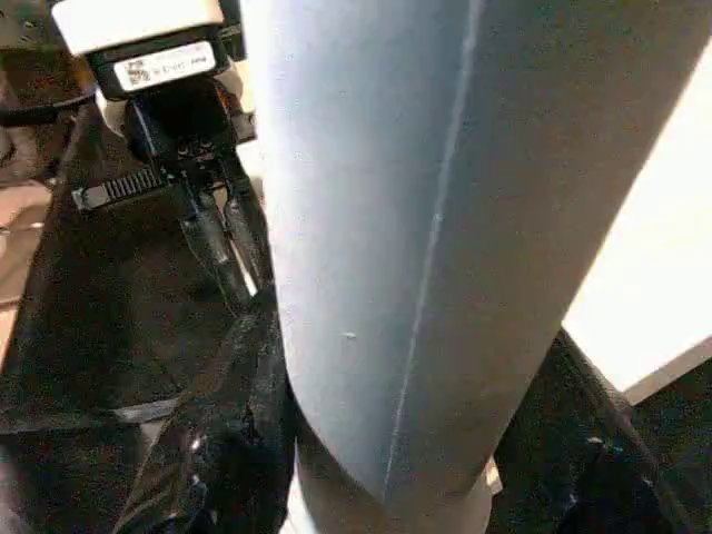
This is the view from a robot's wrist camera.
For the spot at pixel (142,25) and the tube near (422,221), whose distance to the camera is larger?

spot at pixel (142,25)

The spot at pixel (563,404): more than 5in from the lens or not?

no

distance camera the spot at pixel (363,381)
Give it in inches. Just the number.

2.3

